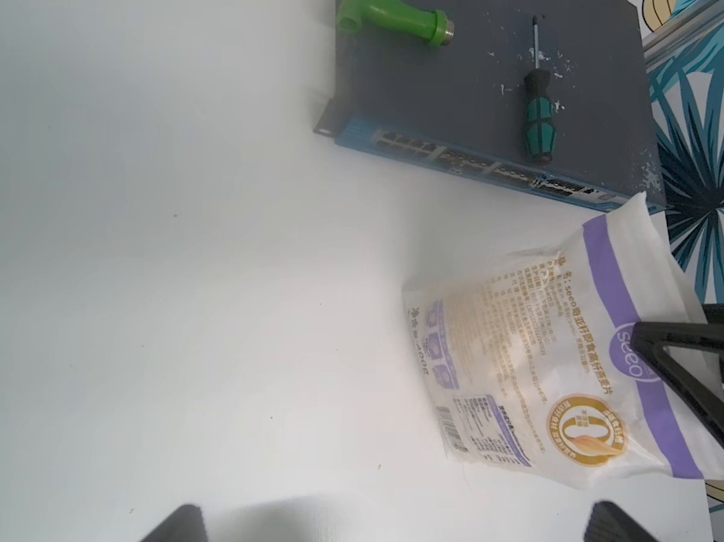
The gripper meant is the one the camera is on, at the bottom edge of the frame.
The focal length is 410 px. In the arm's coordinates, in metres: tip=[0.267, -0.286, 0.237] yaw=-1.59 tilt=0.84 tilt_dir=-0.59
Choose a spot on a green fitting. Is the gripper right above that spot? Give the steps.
Green fitting: at (373, 1)
Going straight down, the gripper lands at: (230, 430)
Offset right in the image ≈ 0.075 m
Offset up in the image ≈ 0.312 m
Image right, in the arm's axes = (cos(yaw), sin(yaw)) = (cos(-1.59), sin(-1.59)) = (-0.019, -1.000)
Image up, in the arm's axes = (-sin(yaw), cos(yaw)) = (1.000, -0.019)
Move = offset right * image right + offset up * image up = 0.075 * (-0.019, -1.000) + 0.312 * (1.000, -0.019) = (0.311, -0.081) m
New position = tip + move = (0.267, -0.286) + (0.311, -0.081) = (0.578, -0.367) m
Length of the move = sqrt(0.311^2 + (-0.081)^2) = 0.321 m
Lined up (within 0.02 m)? 0.321 >= 0.02, so no
